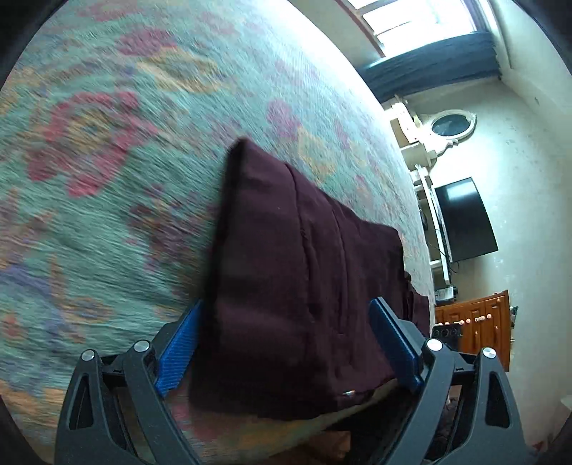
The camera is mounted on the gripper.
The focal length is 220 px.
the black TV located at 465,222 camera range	140.0 cm
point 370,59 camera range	193.9 cm
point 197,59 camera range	10.3 cm
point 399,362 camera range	7.0 cm
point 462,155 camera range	168.5 cm
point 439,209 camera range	161.1 cm
